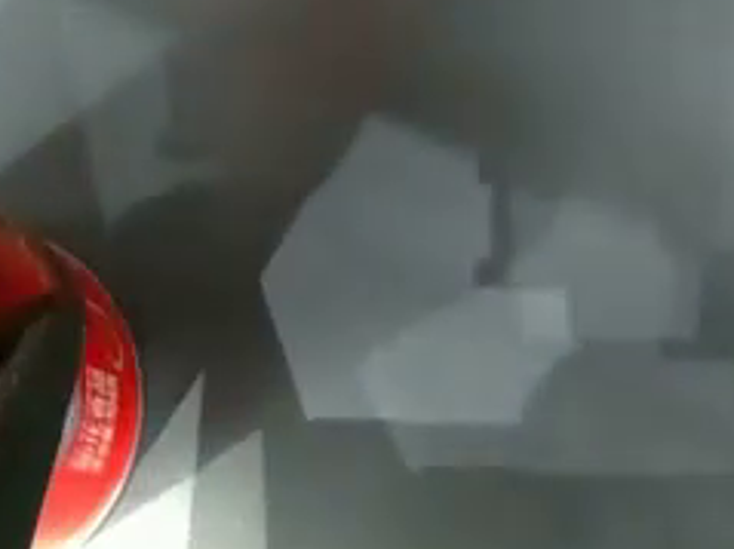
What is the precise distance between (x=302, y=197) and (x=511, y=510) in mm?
72

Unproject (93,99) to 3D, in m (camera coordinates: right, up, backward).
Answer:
(-0.055, 0.035, -0.208)

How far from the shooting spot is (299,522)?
0.18 meters

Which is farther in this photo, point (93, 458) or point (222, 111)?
point (222, 111)

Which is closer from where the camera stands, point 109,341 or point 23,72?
point 109,341

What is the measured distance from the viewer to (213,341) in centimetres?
19.1

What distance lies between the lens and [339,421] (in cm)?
18.4

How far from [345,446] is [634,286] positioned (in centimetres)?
6.1

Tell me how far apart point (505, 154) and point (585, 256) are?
1.00 inches

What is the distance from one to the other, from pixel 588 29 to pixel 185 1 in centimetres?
8.2

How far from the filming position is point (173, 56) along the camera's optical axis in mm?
209

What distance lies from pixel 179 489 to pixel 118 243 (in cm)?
5.0

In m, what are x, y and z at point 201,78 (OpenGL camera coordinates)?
(-0.033, 0.039, -0.207)

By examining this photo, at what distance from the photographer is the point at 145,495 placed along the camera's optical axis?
0.18m

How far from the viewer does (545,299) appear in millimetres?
187

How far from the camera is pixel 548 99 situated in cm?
19.9

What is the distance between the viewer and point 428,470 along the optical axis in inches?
7.08

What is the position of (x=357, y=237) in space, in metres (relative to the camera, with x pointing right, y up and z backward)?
(-0.001, 0.007, -0.194)

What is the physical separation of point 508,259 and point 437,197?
0.060ft

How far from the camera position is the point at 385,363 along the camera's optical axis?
18.6cm

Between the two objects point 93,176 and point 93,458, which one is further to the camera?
point 93,176
